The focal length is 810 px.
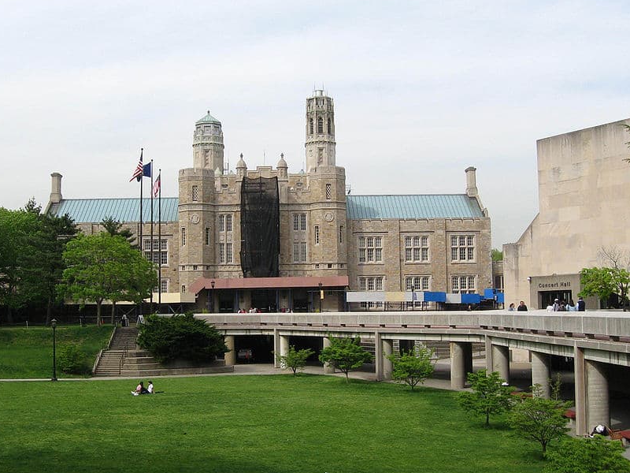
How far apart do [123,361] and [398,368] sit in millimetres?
22050

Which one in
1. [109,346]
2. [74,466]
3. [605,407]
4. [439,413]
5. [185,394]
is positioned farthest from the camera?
[109,346]

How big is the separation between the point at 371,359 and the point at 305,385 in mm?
8377

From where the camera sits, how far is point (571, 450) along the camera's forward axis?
18891 millimetres

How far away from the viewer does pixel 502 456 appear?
84.0 ft

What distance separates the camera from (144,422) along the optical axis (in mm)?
32597

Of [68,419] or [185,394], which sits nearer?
[68,419]

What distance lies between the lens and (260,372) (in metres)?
55.8

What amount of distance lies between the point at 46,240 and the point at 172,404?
134ft

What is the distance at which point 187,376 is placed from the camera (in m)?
52.8

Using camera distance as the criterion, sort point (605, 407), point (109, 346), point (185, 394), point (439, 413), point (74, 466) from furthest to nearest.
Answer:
point (109, 346), point (185, 394), point (439, 413), point (605, 407), point (74, 466)

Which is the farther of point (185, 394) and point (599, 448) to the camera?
point (185, 394)

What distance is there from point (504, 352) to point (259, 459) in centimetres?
2026

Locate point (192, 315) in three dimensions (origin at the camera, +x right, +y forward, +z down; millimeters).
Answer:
(-8870, 58730, 5735)

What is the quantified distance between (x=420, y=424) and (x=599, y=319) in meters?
8.08

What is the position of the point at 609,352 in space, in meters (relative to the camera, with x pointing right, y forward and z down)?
(9.76, 27.27, 3.86)

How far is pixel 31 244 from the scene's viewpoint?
7576cm

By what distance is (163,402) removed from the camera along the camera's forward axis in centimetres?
3890

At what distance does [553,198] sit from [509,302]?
11112mm

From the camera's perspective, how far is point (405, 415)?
112ft

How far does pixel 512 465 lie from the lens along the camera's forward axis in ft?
79.8

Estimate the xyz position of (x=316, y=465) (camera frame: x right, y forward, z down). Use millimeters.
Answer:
(58, 24313, 6847)

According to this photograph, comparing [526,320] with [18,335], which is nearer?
[526,320]
